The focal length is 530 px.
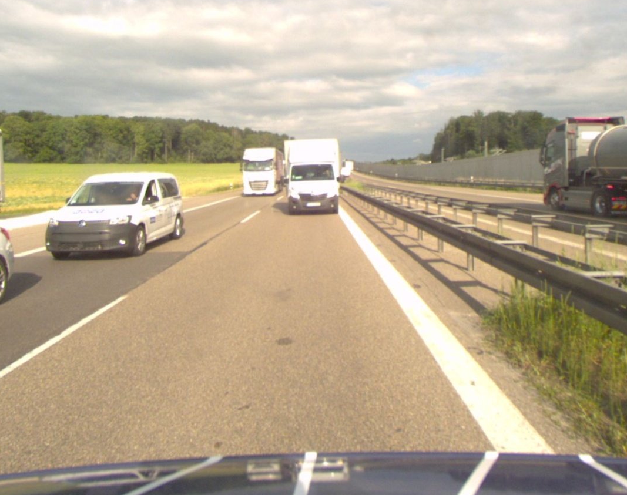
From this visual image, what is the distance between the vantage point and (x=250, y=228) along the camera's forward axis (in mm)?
17375

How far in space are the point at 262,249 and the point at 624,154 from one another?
43.6 feet

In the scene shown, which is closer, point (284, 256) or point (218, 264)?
point (218, 264)

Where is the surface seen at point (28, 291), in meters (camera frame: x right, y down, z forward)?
(-4.45, 0.66, 8.43)

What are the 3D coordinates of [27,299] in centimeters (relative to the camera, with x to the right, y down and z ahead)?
(-417, 73, 792)

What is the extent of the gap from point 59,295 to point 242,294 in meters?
2.78

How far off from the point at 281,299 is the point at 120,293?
2564 mm

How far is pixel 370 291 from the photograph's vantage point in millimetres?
7804

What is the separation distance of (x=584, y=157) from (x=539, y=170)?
129ft

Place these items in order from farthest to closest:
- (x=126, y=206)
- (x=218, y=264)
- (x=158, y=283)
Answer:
(x=126, y=206)
(x=218, y=264)
(x=158, y=283)

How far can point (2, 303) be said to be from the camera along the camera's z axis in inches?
273

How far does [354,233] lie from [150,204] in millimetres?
5502

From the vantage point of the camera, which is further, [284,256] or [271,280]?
[284,256]

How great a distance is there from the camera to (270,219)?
20.6 meters

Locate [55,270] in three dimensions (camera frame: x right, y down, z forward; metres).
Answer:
(-4.94, 0.41, 10.29)

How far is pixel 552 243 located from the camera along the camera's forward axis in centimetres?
1261

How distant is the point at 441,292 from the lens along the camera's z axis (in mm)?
7494

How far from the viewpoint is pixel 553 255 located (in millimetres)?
10735

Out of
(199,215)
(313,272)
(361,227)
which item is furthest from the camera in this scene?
(199,215)

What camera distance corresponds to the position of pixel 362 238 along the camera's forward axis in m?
13.9

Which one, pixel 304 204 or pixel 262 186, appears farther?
pixel 262 186

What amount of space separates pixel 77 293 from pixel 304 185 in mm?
13447

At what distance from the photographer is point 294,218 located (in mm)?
20654
